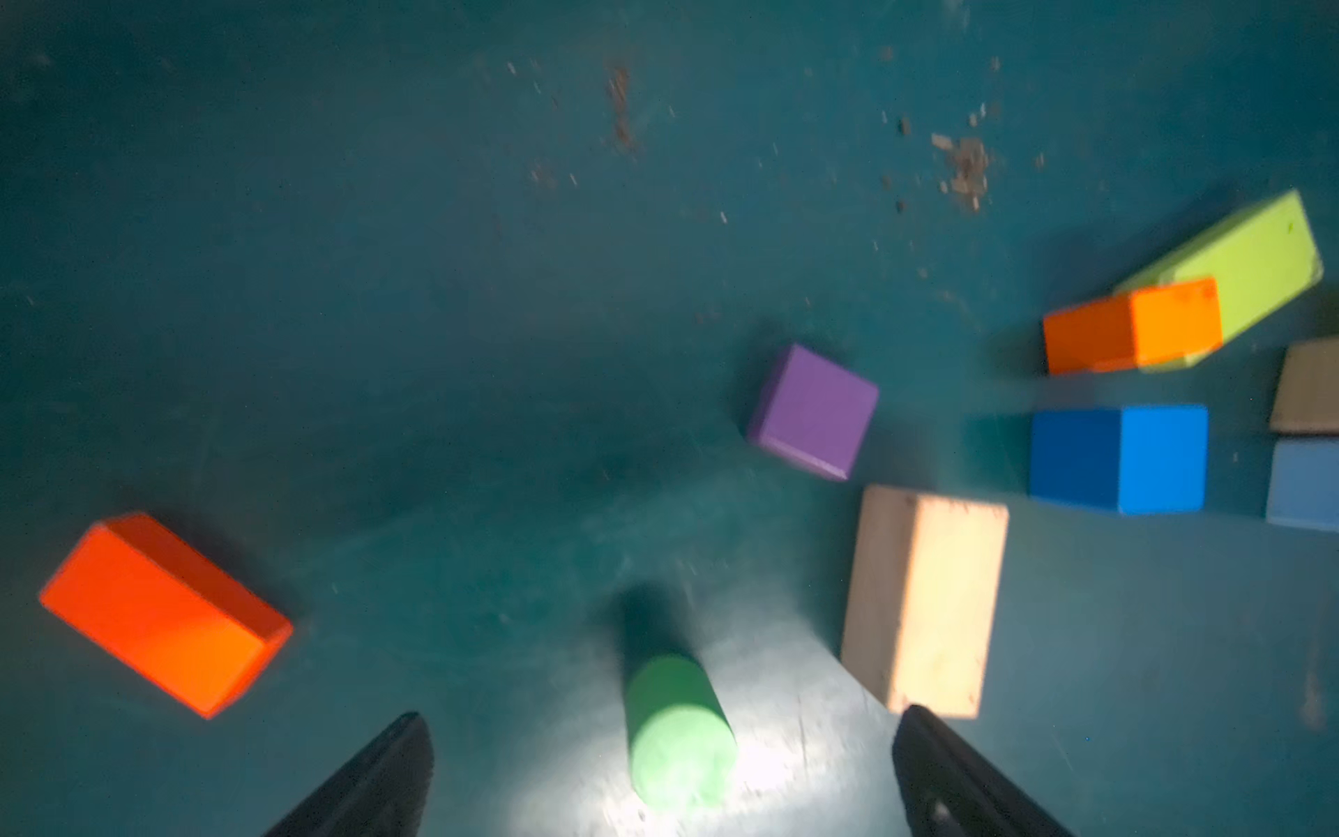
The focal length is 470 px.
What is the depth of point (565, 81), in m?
0.14
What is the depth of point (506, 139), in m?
0.14
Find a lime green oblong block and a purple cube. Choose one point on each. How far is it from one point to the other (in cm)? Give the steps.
Lime green oblong block: pixel (681, 739), depth ≈ 12.3 cm
Purple cube: pixel (816, 408), depth ≈ 13.7 cm
Offset across the image ≈ 9.1 cm
Depth offset = 13.7 - 12.3 = 1.4 cm
Straight-line distance = √(offset across the image² + depth offset²) = √(9.1² + 1.4²) = 9.2 cm
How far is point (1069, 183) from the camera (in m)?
0.16
